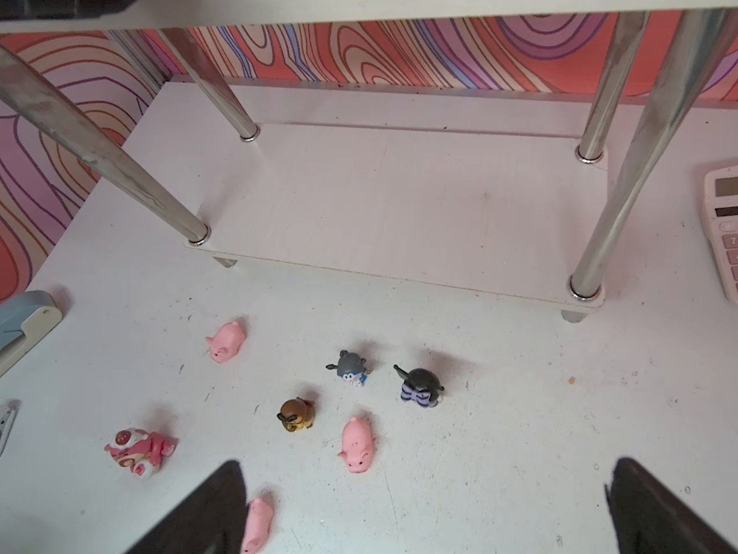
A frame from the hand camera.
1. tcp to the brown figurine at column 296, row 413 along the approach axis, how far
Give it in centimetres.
23.4
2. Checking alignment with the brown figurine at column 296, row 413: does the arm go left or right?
left
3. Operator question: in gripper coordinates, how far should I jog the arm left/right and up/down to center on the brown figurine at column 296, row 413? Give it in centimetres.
left: 13.8 / down: 22.8
